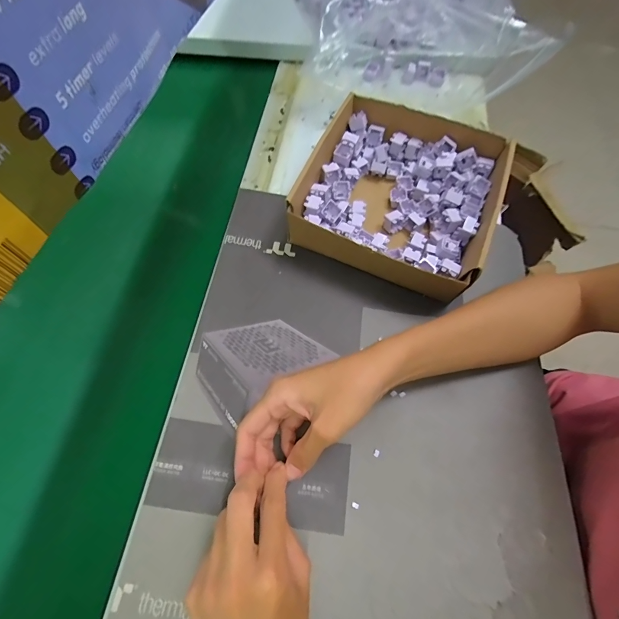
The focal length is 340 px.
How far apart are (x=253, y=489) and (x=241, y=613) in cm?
6.4

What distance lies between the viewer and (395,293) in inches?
15.09

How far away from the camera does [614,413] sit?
15.17 inches

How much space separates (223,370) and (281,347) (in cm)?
6.2

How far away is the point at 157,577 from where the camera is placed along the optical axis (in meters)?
0.265

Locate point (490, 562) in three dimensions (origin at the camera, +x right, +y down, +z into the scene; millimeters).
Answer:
(145, 202, 274)

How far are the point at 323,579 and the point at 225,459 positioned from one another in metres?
0.122

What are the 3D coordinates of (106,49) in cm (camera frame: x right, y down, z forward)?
(-8.6, -11.0, 14.5)

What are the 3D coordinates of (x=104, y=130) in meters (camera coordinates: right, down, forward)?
(-0.091, -0.080, 0.153)

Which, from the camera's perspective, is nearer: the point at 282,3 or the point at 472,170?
the point at 472,170

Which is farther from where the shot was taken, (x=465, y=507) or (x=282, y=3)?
(x=282, y=3)

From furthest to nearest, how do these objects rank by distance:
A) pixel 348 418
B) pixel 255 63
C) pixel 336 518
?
pixel 255 63, pixel 336 518, pixel 348 418

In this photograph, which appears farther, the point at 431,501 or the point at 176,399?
the point at 176,399

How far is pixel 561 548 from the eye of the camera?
11.24 inches

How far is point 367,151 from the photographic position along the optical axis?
450 millimetres

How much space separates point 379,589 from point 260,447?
0.141m

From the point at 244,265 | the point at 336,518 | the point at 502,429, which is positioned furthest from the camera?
the point at 244,265

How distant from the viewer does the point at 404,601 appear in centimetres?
26.3

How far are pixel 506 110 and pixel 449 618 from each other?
0.827 metres

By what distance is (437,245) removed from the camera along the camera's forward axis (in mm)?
385

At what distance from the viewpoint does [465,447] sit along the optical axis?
313 millimetres

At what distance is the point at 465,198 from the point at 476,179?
0.078ft

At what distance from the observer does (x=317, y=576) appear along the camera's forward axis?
0.881 feet
